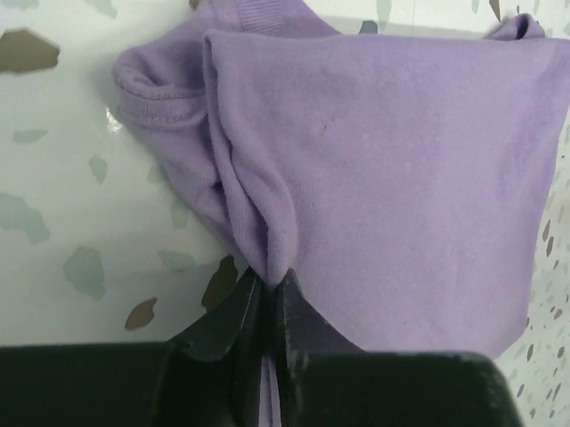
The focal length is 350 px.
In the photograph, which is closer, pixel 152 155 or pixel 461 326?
pixel 152 155

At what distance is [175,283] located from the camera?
13.3 cm

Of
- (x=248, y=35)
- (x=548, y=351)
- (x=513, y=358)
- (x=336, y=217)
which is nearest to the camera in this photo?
(x=248, y=35)

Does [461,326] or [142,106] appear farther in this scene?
[461,326]

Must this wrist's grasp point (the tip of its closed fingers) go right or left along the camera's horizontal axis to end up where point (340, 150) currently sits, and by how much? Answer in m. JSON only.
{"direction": "right", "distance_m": 0.030}

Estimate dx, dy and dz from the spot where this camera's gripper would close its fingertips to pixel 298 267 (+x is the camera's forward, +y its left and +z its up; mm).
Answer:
(3, -12, 2)

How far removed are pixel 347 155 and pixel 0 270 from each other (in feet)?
0.428

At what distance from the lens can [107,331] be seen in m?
0.123

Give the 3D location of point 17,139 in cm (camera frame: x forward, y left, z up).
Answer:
(9.8, 7.8, 2.2)

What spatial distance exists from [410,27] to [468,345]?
0.722ft

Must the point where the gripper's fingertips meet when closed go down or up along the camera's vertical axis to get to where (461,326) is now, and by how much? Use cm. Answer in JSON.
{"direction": "down", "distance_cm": 5.4}

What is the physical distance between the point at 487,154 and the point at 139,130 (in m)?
0.201

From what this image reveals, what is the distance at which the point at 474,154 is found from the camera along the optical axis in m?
0.207

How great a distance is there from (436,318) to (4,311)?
219 millimetres

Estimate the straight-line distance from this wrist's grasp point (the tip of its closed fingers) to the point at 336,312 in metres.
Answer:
0.043

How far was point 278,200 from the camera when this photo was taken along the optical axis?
133 mm

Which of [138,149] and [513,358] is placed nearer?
[138,149]

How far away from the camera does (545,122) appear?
23.8 centimetres

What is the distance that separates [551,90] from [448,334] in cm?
18.1

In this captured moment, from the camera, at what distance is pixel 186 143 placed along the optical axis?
11.7 cm

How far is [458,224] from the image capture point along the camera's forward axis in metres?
0.214

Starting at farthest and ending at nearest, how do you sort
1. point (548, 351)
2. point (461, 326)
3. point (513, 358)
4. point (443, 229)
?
1. point (548, 351)
2. point (513, 358)
3. point (461, 326)
4. point (443, 229)

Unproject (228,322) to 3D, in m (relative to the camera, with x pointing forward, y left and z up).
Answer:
(0.086, 0.015, -0.026)

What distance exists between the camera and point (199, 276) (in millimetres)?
138

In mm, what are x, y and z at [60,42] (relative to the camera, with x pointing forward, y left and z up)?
(99, 66, 50)

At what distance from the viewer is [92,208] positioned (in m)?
0.112

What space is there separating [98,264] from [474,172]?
206 mm
